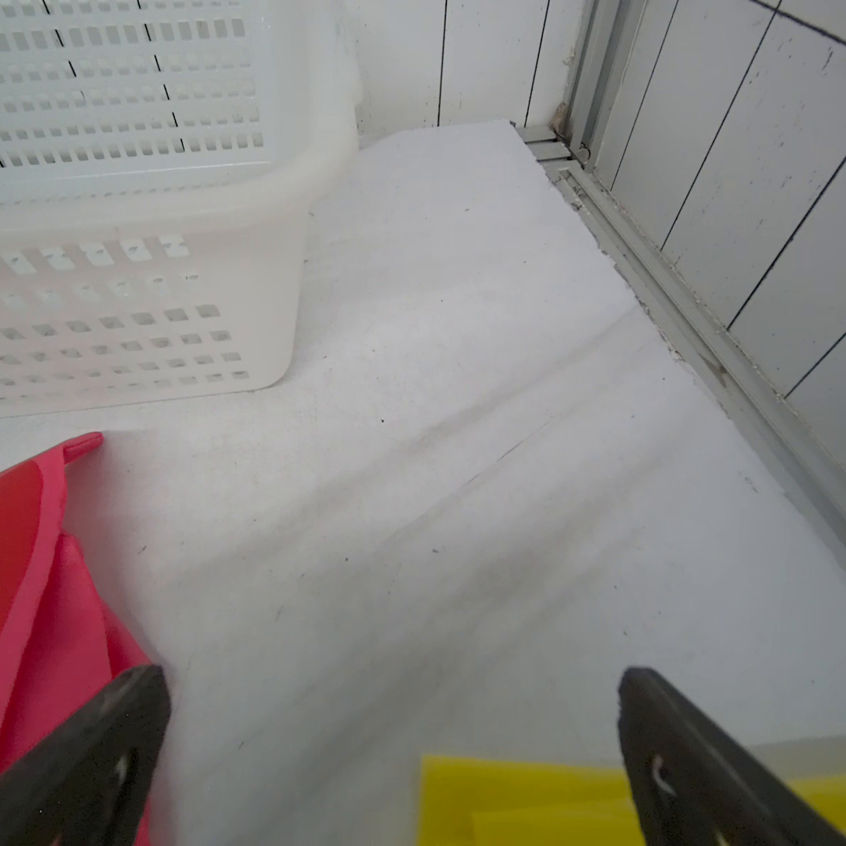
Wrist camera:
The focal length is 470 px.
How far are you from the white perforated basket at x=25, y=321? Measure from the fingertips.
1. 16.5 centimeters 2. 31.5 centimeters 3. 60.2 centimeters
1. 16.5 centimeters
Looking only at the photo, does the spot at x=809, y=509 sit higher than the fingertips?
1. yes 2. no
1. yes
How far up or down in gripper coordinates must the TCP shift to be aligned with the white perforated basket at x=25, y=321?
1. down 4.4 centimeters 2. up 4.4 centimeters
2. up 4.4 centimeters
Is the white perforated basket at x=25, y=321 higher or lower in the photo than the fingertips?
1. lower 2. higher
2. higher
